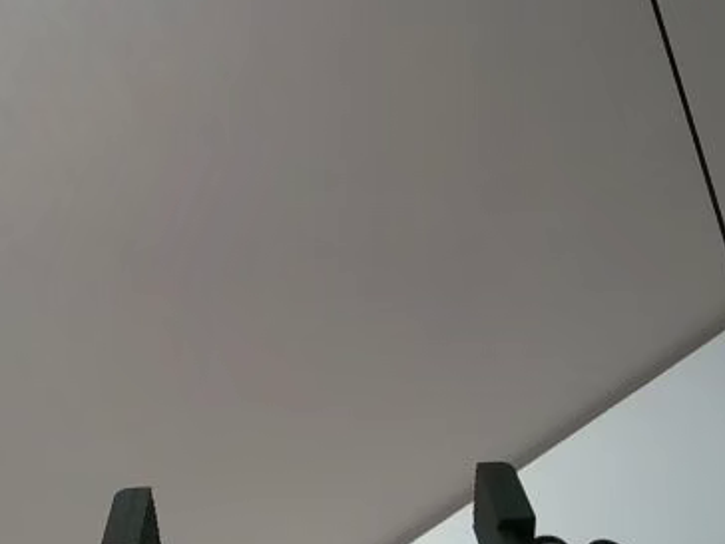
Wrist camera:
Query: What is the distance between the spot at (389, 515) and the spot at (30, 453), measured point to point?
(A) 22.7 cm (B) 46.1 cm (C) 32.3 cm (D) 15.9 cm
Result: (A) 22.7 cm
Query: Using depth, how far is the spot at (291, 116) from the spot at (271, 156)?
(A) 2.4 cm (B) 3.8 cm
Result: (A) 2.4 cm
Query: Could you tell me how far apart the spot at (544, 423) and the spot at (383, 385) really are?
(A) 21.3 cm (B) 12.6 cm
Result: (B) 12.6 cm
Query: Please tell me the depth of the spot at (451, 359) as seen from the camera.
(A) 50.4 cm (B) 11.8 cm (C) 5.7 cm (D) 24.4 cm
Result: (A) 50.4 cm
